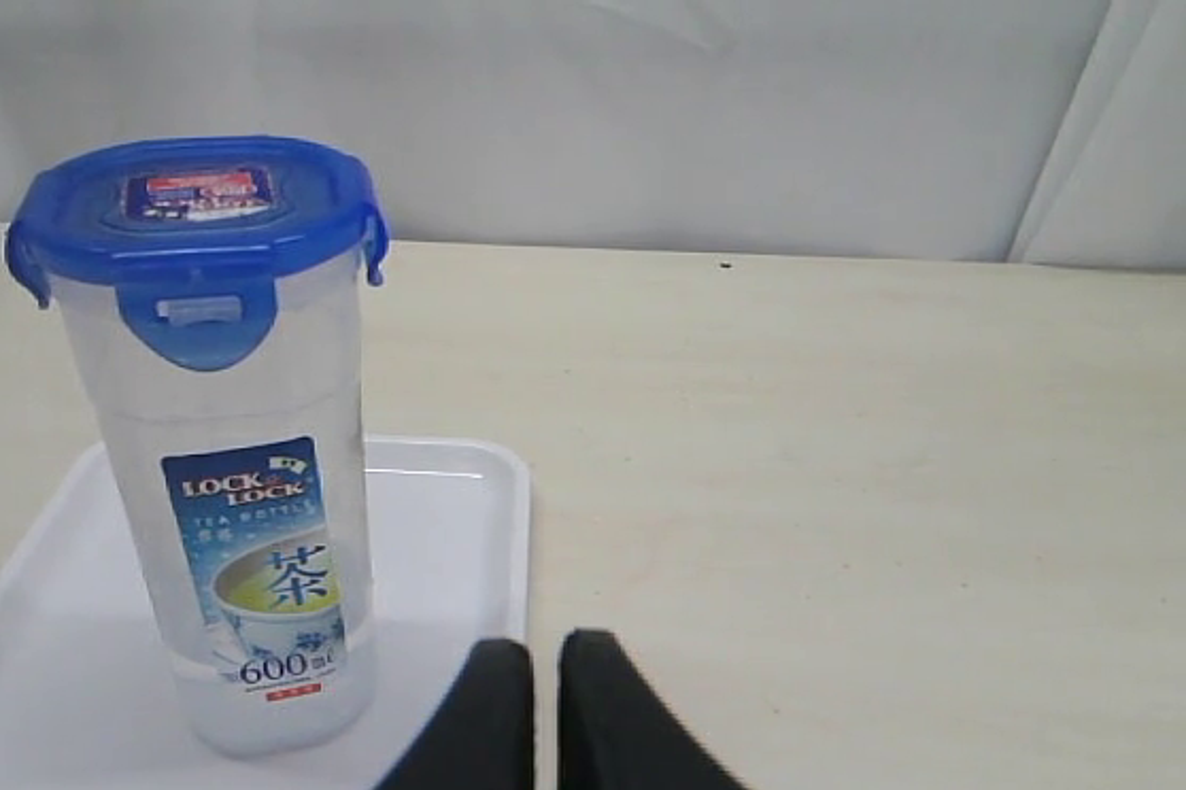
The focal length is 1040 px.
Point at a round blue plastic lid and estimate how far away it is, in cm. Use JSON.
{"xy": [181, 211], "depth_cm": 24.8}
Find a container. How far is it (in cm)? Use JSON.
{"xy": [196, 260], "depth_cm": 22.7}
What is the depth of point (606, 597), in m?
0.404
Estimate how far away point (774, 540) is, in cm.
43.5
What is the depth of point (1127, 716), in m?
0.359
